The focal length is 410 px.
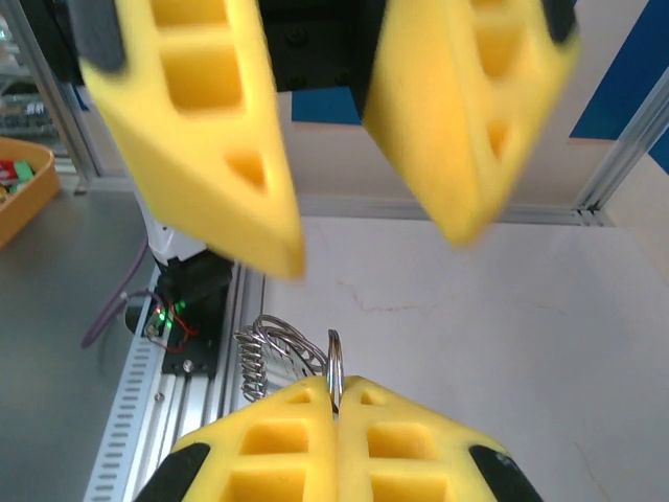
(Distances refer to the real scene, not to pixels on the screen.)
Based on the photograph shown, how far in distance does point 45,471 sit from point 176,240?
292mm

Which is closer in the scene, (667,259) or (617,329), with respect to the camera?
(617,329)

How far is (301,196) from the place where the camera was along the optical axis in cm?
82.3

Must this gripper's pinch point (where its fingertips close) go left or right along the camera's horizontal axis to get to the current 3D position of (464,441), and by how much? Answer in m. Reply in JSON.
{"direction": "right", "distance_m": 0.020}

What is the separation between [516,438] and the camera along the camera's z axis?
515 mm

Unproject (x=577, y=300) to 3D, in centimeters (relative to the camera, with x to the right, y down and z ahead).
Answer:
(40.6, 8.2, 67.5)

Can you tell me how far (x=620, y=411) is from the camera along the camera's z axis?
552 millimetres

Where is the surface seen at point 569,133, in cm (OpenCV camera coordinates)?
(44.6, -22.2, 76.8)

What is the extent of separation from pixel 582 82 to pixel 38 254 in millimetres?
932

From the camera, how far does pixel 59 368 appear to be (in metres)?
0.522

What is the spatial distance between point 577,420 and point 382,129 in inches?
23.26

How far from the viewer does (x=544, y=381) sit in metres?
0.572

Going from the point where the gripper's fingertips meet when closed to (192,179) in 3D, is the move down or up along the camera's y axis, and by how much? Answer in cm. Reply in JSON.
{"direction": "up", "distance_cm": 4.3}

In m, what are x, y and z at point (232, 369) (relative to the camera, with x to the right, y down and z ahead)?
(-0.133, 0.158, 0.545)

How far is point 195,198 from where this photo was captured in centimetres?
5.9

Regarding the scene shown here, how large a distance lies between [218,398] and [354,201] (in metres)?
0.459

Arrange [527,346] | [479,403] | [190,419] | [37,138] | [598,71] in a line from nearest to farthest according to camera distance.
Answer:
[190,419], [479,403], [527,346], [598,71], [37,138]

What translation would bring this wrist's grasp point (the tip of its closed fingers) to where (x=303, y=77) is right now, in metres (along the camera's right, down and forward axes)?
(-0.010, -0.086, 0.030)

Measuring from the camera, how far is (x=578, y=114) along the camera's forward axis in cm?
73.7

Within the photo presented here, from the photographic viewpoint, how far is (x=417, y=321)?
24.42 inches

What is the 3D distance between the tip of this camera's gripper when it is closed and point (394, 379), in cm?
49.0

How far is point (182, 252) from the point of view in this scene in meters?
0.460

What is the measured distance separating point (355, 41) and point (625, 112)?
83.7 centimetres

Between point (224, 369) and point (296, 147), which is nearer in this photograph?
point (224, 369)

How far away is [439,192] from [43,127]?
0.964m

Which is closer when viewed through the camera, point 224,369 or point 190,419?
point 190,419

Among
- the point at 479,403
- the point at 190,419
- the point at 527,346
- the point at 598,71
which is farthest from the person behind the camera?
the point at 598,71
